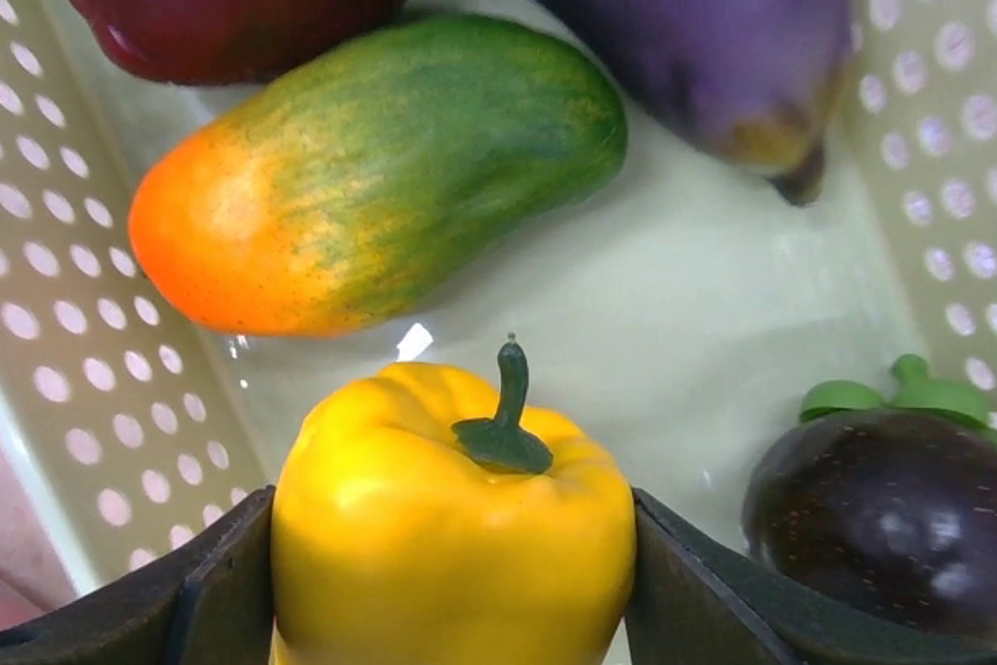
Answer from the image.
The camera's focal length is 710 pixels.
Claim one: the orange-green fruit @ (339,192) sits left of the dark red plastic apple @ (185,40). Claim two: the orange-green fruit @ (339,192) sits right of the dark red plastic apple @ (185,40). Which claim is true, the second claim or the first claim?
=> the second claim
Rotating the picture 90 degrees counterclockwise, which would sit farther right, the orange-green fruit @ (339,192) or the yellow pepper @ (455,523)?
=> the yellow pepper
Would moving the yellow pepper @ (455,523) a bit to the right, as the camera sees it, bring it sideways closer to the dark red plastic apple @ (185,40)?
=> no
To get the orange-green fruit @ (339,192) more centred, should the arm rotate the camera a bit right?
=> no
